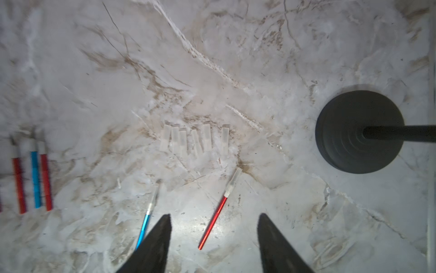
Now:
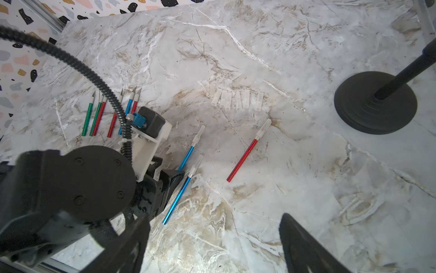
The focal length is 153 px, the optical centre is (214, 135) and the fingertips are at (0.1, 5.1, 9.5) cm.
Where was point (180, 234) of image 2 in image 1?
out of view
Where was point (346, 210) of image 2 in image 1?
[320, 256]
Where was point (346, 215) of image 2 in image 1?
[320, 260]
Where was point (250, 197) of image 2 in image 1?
[227, 259]
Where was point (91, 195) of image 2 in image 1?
out of view
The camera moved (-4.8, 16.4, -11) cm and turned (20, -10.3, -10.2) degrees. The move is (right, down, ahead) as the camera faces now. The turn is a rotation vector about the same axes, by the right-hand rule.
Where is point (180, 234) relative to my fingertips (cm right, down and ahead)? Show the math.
Match in image 1: out of view, so can't triangulate
Estimated depth ≈ 28.6 cm
Right of the camera ≈ -6.4 cm
Down from the camera ≈ 17.3 cm
From the fingertips = (right, down, depth) − fingertips = (-6.4, 17.3, 28.6) − (0.1, 5.1, 9.5) = (-6.5, 12.2, 19.1) cm
Between the fingers? no
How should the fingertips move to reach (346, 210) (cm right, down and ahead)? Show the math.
Match in image 1: (320, 256)
Lens distortion: small
Without the rotation = (320, 256) rotated by (-20, 10.3, 10.2) degrees = (404, 479)
Disparity in y = 479 − 210 = 269 px
Pixels from centre = 479 − 135 = 344 px
Depth = (focal length × move down − pixels from centre × move ahead) ÷ disparity = (153 × 16.4 − 344 × (-11)) ÷ 269 = (2509.2 − (-3784)) ÷ 269 = 6293.2 ÷ 269 = 23.4 cm
Right of the camera ≈ 20.2 cm
Down from the camera ≈ 10.7 cm
From the fingertips = (right, down, depth) − fingertips = (20.2, 10.7, 23.4) − (0.1, 5.1, 9.5) = (20.1, 5.6, 13.9) cm
Between the fingers? no
